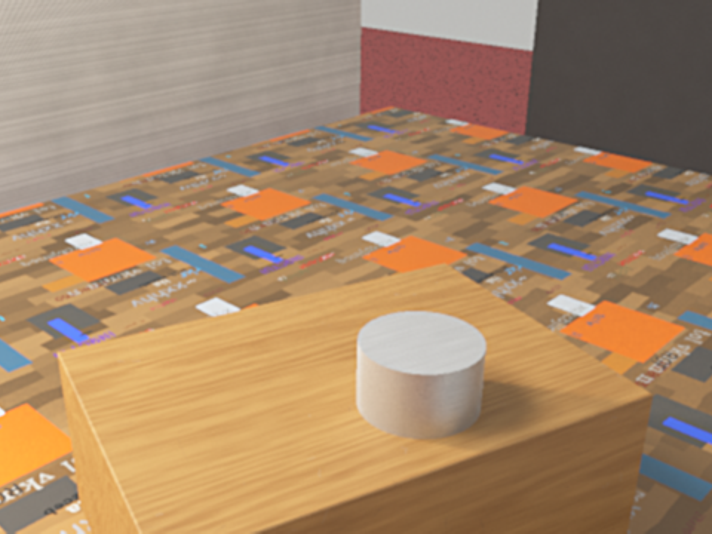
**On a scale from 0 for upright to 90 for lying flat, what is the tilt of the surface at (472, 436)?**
89°.

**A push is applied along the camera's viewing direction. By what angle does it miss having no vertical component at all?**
24°.

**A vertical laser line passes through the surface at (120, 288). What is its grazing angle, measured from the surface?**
90°.

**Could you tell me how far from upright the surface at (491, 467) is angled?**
0°.

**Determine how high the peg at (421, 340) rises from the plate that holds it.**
0.025 meters.

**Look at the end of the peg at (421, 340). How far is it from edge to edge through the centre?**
0.044 meters.

